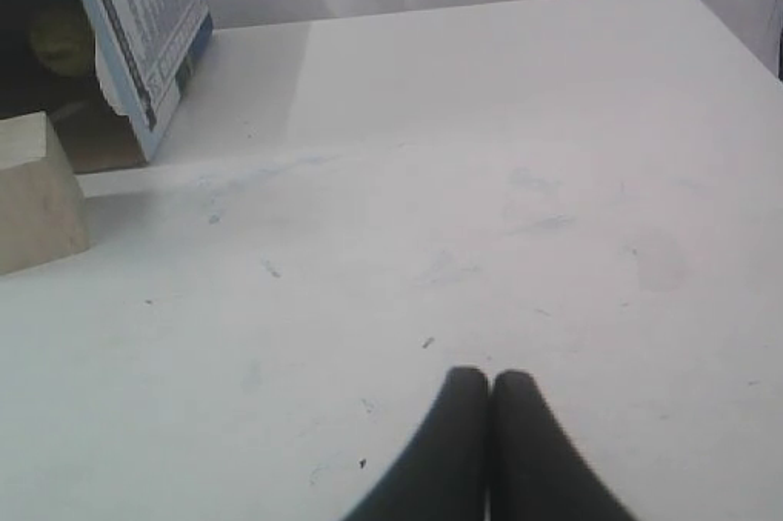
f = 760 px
(1) Please say distance from gripper finger tip until the ball.
Solution: approximately 44.3 centimetres
(2) How far do the fingertips need to slide left or right to match up with the cube?
Solution: left: 24.7 centimetres
(3) How far forward along the gripper's axis does the cube sit relative to the gripper's fingertips?
Solution: approximately 30.1 centimetres
